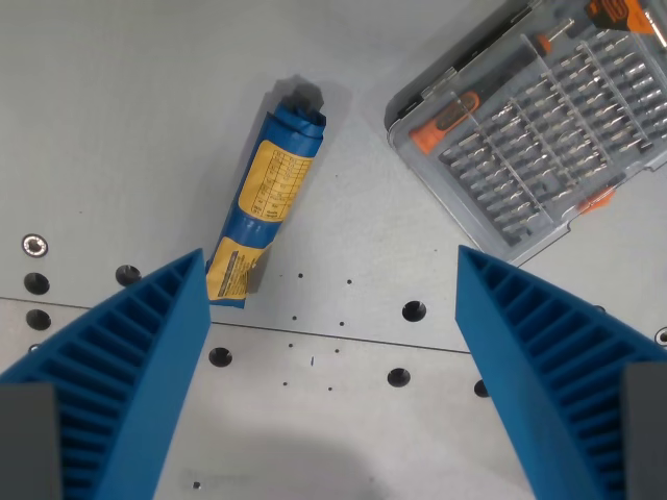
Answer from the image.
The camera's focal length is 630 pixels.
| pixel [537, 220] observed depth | 16.9 in. |
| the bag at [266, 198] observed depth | 15.7 in. |
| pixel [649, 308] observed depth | 18.8 in. |
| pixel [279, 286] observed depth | 18.4 in. |
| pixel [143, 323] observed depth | 5.0 in. |
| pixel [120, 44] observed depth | 15.3 in. |
